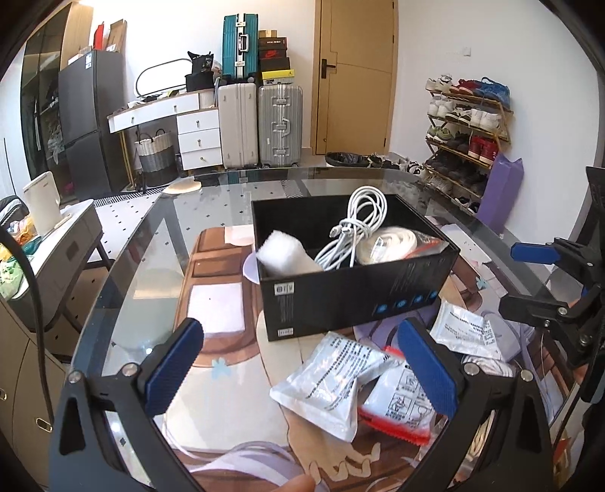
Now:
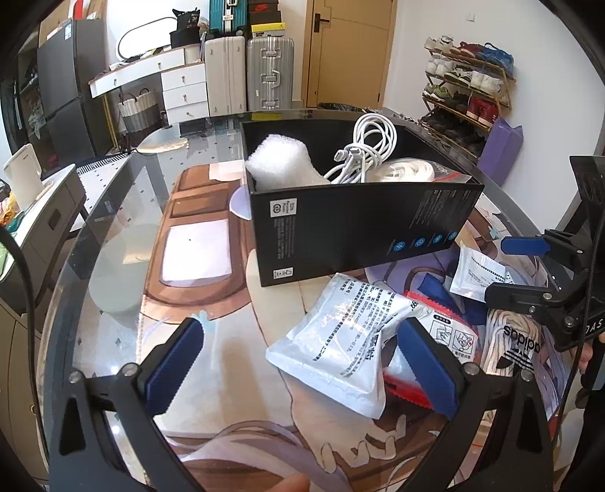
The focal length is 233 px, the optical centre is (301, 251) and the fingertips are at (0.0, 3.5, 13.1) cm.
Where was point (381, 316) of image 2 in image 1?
[360, 366]
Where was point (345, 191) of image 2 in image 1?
[332, 275]
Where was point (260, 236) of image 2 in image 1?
[267, 306]
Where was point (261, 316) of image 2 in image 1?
[267, 364]
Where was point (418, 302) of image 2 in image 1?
[391, 356]
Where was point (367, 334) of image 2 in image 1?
[348, 380]
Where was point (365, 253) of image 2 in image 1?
[353, 315]
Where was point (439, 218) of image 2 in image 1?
[417, 284]
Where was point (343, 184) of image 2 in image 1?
[330, 270]
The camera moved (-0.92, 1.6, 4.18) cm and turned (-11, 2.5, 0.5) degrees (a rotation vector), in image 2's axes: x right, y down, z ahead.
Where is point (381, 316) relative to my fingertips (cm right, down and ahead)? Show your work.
Match in image 1: (360, 366)
Lens distortion: significant, but it mostly cancels in the depth
With the camera's turn undone = (360, 366) rotated by (11, -2.5, -0.5) degrees = (346, 313)
Shift in x = 346 - 381 = -35 px
Pixels from centre = 346 - 301 = 45 px
Depth = (focal length * move right - pixels from centre * move ahead) / shift = (233 * (-0.92) - 45 * 4.18) / (-35) = (-214.36 - 188.1) / (-35) = -402.46 / (-35) = 11.5 cm
Right of the camera ≈ 4.2 cm
Down from the camera ≈ 3.4 cm
Offset = (right, down, depth) - fingertips = (4.2, 3.4, 11.5) - (0.0, 3.5, 13.1) = (4.2, -0.1, -1.6) cm
Between the fingers? maybe
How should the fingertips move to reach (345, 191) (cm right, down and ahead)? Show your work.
Match in image 1: (332, 275)
Lens distortion: small
With the camera's turn undone = (332, 275) rotated by (11, -2.5, -0.5) degrees = (322, 230)
Shift in y = 230 - 191 = 39 px
Pixels from centre = 230 - 251 = -21 px
Depth = (focal length * move down - pixels from centre * move ahead) / shift = (233 * 1.6 - (-21) * 4.18) / 39 = (372.8 - (-87.78)) / 39 = 460.58 / 39 = 11.8 cm
Right of the camera = (x - centre x) * depth / focal length = (345 - 301) * 11.8 / 233 = 2.2 cm
Down from the camera = (y - centre y) * depth / focal length = (191 - 251) * 11.8 / 233 = -3.0 cm
Offset = (right, down, depth) - fingertips = (2.2, -3.0, 11.8) - (0.0, 3.5, 13.1) = (2.2, -6.5, -1.3) cm
Between the fingers? no
